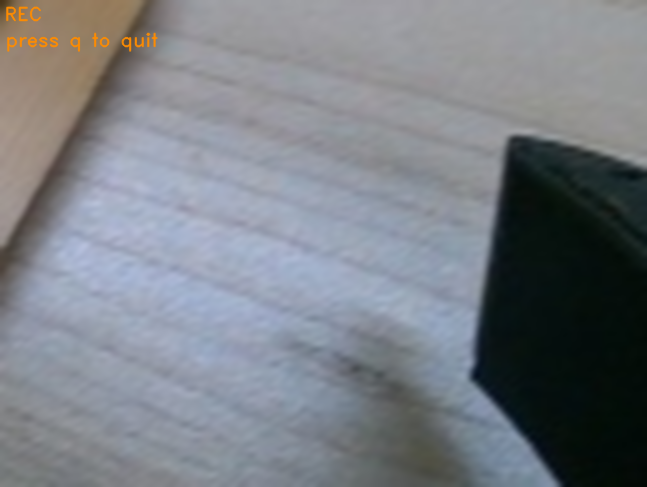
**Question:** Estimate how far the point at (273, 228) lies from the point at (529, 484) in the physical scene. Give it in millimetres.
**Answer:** 37

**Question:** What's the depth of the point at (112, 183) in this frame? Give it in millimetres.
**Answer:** 121

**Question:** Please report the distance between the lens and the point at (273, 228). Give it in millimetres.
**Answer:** 124

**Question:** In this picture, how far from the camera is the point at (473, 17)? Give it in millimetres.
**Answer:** 141

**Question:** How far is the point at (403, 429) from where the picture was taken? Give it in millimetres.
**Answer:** 119

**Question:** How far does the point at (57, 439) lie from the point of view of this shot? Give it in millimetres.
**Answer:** 110

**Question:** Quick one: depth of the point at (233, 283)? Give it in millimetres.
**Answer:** 120

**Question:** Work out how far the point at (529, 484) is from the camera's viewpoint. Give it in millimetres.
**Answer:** 120

